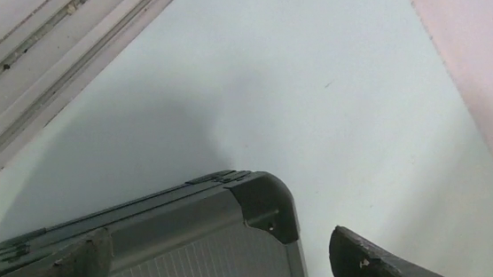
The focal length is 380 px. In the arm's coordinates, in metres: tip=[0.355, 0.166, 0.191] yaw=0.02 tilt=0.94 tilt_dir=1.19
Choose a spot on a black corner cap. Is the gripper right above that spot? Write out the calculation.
Black corner cap: at (261, 193)
Spot straight below the gripper: (151, 213)
Offset right in the image ~ 0.075 m
Offset up in the image ~ 0.009 m
Image right, in the arm's axes = (cos(yaw), sin(yaw)) = (cos(0.02), sin(0.02)) = (1.000, 0.020)
Image up, in the arm's axes = (-sin(yaw), cos(yaw)) = (-0.020, 1.000)
Move = offset right * image right + offset up * image up = 0.075 * (1.000, 0.020) + 0.009 * (-0.020, 1.000) = (0.075, 0.010) m
Goal = tip + move = (0.355, 0.166) + (0.075, 0.010) = (0.430, 0.176) m
Distance to move = sqrt(0.075**2 + 0.010**2) = 0.076 m
Lined up (within 0.02 m)? 0.076 >= 0.02, so no
